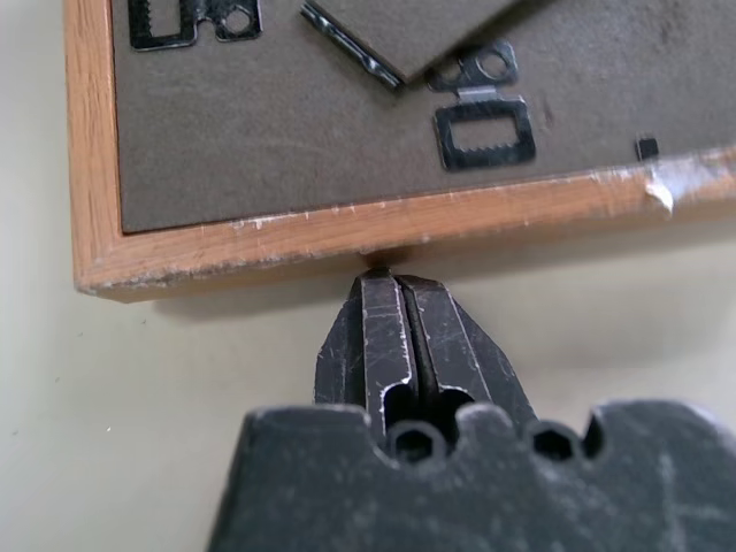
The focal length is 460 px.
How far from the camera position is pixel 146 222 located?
9.0 centimetres

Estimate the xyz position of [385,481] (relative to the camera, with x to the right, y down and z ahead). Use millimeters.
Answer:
(2, 20, 45)

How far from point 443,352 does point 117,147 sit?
0.252 feet

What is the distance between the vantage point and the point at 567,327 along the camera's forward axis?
11.1cm

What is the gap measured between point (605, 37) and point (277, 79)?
7.2 centimetres

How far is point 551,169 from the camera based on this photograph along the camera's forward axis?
0.303 feet

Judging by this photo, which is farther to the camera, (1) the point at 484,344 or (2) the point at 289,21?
(2) the point at 289,21

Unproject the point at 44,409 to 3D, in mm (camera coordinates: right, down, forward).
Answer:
(-77, 33, 109)

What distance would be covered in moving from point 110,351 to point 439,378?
8.8 centimetres

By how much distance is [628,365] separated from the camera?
10.9 cm

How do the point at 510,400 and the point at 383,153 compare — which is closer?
the point at 510,400

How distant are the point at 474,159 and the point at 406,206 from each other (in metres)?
0.018

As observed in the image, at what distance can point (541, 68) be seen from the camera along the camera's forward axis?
97mm

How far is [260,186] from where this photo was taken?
91mm

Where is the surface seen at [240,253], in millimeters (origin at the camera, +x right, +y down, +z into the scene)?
(-23, -4, 88)

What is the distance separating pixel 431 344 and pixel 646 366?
7.0cm

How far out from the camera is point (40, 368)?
11.1 cm

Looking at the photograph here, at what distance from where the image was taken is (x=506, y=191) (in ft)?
0.300

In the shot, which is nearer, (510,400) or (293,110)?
(510,400)

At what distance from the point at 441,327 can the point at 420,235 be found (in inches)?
0.87

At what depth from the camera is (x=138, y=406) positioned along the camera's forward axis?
0.110m
